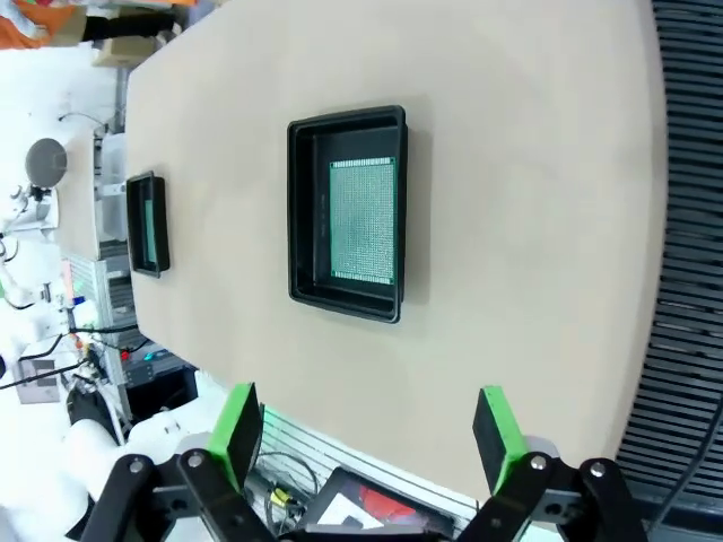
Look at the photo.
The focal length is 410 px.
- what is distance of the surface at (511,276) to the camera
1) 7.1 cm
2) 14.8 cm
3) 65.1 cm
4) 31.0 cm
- 4
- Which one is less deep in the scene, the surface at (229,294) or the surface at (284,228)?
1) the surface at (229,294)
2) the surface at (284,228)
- 2
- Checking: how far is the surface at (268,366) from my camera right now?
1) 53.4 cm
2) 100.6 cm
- 1
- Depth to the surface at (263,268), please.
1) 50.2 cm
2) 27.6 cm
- 1
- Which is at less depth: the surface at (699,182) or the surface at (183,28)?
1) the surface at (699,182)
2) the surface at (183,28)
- 1
